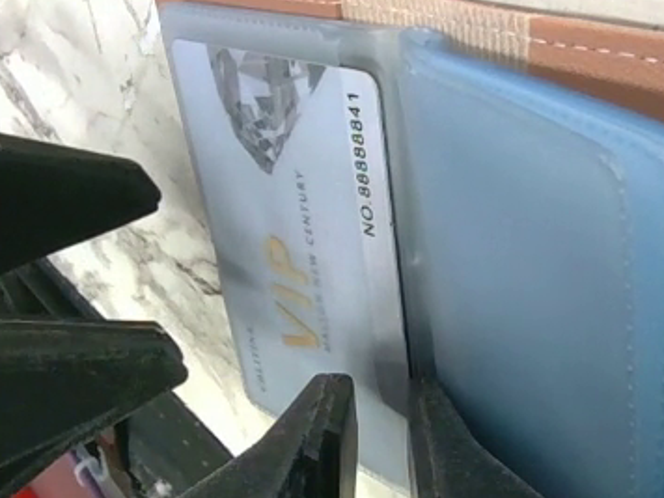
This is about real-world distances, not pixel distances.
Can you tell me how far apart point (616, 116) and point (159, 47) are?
13.7 cm

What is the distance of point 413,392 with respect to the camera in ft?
0.43

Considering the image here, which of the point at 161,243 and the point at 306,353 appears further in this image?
the point at 161,243

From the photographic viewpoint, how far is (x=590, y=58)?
92 millimetres

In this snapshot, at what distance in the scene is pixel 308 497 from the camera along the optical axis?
3.63 inches

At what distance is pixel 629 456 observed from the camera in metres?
0.09

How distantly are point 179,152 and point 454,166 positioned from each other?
11.2 cm

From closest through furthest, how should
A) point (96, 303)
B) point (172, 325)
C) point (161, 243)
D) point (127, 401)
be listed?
point (127, 401)
point (161, 243)
point (172, 325)
point (96, 303)

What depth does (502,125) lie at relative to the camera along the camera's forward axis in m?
0.10

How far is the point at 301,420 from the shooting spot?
115 millimetres

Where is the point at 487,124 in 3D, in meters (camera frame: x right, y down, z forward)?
(0.020, -0.015, 0.100)

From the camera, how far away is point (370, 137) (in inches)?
5.02

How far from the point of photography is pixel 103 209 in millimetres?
185

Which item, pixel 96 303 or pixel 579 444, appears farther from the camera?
pixel 96 303

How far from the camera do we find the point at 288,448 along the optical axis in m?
0.10

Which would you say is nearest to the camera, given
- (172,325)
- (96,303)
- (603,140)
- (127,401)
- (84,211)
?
(603,140)

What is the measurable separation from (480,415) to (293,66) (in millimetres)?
63

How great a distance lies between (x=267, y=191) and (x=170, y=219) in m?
0.09

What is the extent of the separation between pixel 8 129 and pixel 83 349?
0.762 feet

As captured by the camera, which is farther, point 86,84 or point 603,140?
point 86,84

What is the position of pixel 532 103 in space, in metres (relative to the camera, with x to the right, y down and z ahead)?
(0.023, -0.017, 0.092)

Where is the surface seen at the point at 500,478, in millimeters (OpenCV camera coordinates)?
(20, 27, 91)
